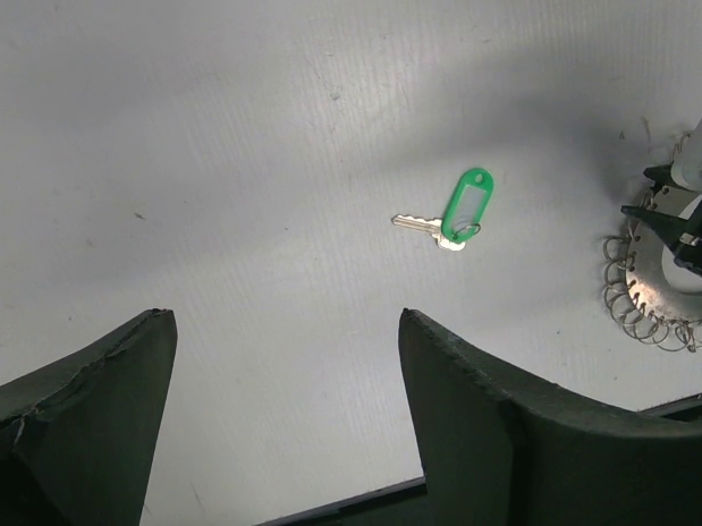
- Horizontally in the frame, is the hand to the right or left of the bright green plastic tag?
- Left.
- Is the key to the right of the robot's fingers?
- Yep.
